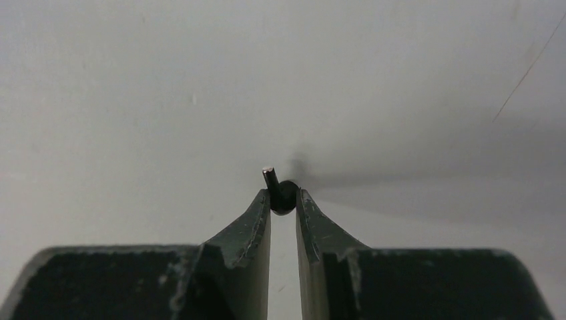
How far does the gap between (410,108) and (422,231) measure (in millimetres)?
82

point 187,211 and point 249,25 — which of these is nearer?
point 249,25

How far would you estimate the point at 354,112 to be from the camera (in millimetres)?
132

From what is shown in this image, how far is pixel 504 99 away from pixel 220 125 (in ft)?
0.427

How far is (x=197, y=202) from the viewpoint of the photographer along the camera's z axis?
16.5 centimetres

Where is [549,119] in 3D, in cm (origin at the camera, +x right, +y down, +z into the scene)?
(12.2, -1.9, 13.1)

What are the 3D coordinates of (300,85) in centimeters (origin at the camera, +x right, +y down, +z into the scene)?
(0.6, -3.4, 12.6)

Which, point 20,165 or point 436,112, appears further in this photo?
point 20,165

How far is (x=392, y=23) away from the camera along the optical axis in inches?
4.40

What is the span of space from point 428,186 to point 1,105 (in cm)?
21.7

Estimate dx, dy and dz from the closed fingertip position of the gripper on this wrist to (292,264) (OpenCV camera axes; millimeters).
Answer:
(5, 52, 42)

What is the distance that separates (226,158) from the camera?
14.8 centimetres

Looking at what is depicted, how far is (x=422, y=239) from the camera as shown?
17.5 cm

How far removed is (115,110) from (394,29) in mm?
129

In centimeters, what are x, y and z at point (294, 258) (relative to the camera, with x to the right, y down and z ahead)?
(0.6, 6.4, 18.8)

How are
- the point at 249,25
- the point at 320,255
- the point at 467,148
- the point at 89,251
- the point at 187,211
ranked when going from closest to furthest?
1. the point at 89,251
2. the point at 320,255
3. the point at 249,25
4. the point at 467,148
5. the point at 187,211

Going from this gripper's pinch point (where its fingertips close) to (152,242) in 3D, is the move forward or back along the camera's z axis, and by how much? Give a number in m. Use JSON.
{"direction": "forward", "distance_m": 0.036}

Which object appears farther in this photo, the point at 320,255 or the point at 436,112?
the point at 436,112

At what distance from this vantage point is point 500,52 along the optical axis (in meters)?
0.116

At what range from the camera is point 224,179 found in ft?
0.510

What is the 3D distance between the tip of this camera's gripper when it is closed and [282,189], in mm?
3

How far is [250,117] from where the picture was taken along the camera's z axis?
0.444ft

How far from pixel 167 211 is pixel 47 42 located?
9.9cm

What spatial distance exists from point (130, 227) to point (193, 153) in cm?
7.4

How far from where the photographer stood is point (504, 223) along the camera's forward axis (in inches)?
6.52

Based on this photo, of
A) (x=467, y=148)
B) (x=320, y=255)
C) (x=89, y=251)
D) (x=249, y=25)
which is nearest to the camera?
(x=89, y=251)

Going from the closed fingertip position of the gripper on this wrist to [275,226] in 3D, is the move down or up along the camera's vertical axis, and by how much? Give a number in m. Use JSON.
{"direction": "down", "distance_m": 0.022}
